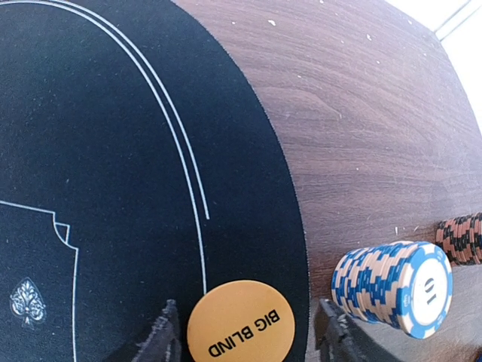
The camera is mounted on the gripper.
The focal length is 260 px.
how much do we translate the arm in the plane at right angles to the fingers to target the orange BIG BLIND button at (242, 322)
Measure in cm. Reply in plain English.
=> Approximately 0.3 centimetres left and 0.8 centimetres down.
